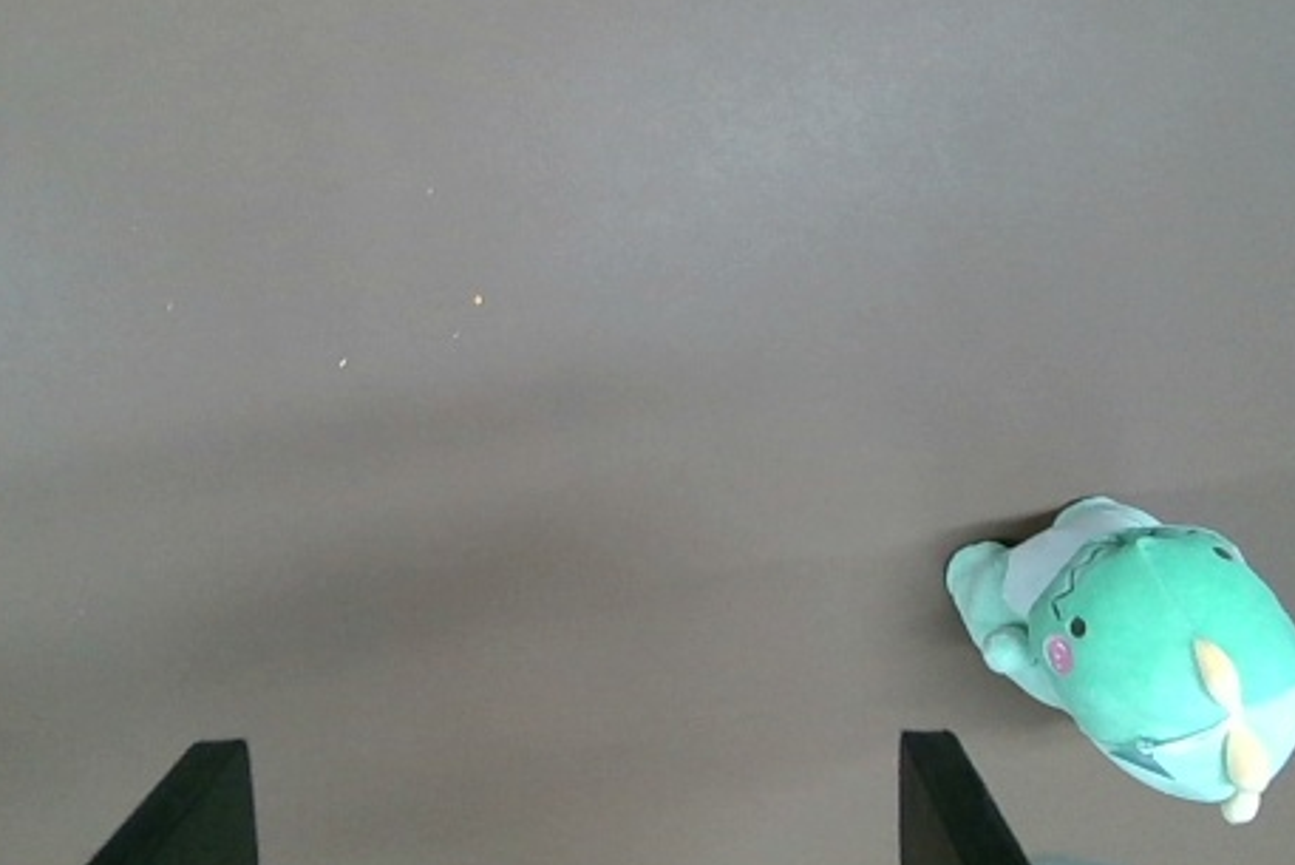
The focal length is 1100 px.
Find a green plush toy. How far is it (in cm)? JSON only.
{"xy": [1137, 622], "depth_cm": 43.5}
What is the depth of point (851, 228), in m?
0.584
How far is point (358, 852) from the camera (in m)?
0.623
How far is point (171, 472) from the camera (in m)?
0.599
